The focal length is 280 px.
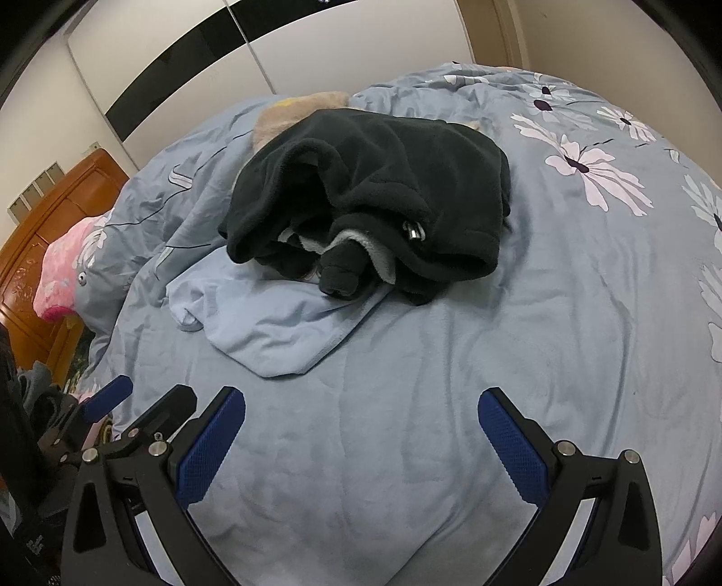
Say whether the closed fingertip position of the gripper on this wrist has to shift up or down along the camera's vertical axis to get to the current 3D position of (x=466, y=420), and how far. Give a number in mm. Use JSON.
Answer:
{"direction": "down", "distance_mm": 41}

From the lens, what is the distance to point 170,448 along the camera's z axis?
0.206 ft

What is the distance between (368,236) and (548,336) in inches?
5.99

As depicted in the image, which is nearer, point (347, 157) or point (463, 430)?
point (463, 430)

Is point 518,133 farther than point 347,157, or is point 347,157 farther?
point 518,133

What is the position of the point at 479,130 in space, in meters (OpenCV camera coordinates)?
(0.191, -0.284, 0.345)

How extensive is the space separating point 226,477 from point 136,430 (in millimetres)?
159

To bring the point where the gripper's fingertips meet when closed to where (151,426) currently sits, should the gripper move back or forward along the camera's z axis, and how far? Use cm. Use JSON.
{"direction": "back", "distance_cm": 3.1}

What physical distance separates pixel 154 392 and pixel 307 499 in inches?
11.34

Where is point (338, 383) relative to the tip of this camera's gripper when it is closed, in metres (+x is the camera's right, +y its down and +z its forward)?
(-0.018, 0.024, 0.086)

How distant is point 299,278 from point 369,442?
0.181 meters

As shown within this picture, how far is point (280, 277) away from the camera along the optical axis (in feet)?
0.997

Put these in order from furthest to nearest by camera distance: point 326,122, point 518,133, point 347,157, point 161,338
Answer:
1. point 161,338
2. point 518,133
3. point 326,122
4. point 347,157

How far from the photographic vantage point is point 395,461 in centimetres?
17.3

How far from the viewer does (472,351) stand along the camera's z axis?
7.43 inches

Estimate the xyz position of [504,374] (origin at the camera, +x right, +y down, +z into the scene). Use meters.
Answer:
(0.103, 0.047, 0.172)

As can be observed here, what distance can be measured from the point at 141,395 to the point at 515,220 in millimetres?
544

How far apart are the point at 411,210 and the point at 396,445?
6.33 inches

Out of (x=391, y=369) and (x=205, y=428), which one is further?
(x=391, y=369)

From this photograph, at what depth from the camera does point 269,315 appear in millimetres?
256

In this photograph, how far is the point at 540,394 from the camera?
15.6cm

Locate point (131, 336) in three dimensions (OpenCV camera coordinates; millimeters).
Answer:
(-410, 52, 372)

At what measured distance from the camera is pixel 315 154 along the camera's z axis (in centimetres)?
18.6

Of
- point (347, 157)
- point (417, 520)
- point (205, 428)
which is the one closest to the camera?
point (205, 428)

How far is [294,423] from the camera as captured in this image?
21.2 cm

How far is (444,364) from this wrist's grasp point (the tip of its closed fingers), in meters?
0.087

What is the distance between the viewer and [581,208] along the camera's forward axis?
217 mm
